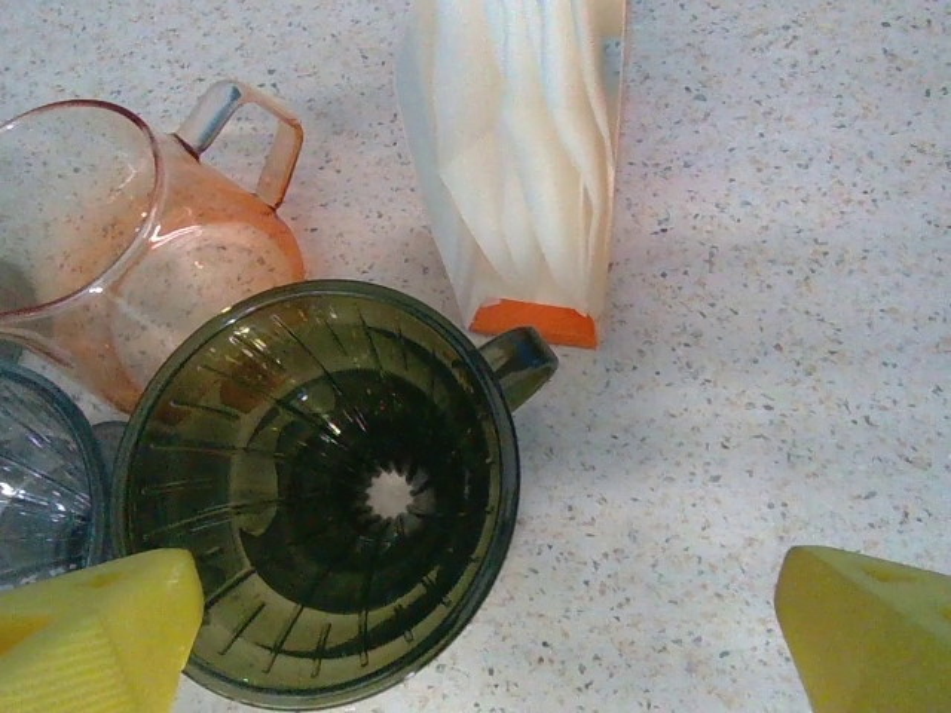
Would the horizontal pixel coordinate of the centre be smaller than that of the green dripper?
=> No.
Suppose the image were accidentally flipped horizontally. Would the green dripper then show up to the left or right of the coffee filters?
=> Right.
